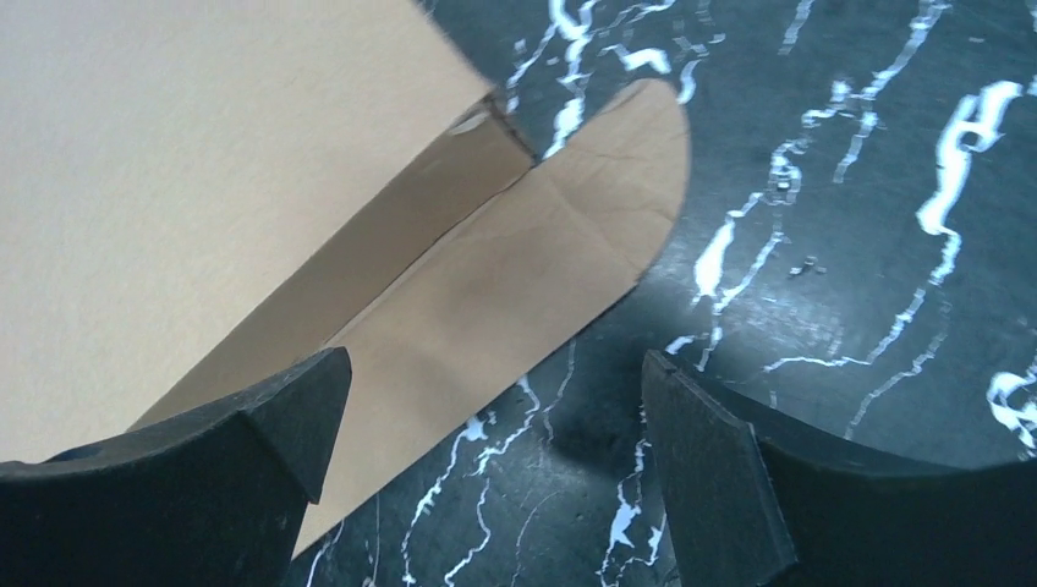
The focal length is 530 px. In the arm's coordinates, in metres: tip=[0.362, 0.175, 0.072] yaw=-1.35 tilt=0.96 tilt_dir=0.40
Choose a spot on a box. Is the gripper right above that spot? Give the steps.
Box: pixel (279, 195)
Spot straight below the gripper: (533, 354)
Offset right in the image ≈ -0.062 m
Offset up in the image ≈ 0.049 m
Image right, in the arm's axes = (cos(yaw), sin(yaw)) = (cos(-1.35), sin(-1.35)) = (0.219, -0.976)
Image up, in the arm's axes = (-sin(yaw), cos(yaw)) = (0.976, 0.219)
Move = offset right * image right + offset up * image up = -0.062 * (0.219, -0.976) + 0.049 * (0.976, 0.219) = (0.034, 0.071) m
New position = tip + move = (0.362, 0.175) + (0.034, 0.071) = (0.396, 0.246) m
Length of the move = sqrt(0.034^2 + 0.071^2) = 0.079 m
Lined up (within 0.02 m)? 0.079 >= 0.02, so no
